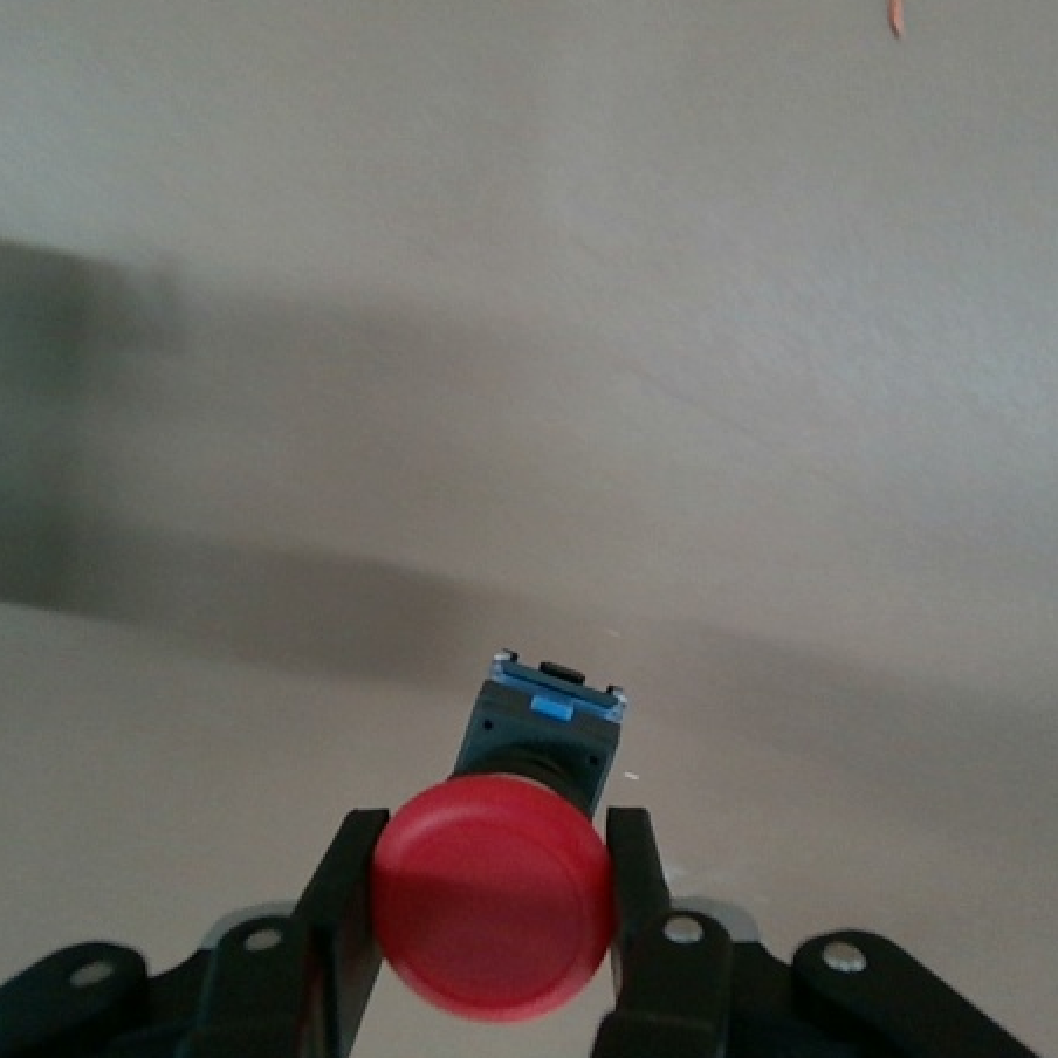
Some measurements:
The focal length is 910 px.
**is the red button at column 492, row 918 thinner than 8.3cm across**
yes

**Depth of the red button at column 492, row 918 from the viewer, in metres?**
The depth is 0.135m.

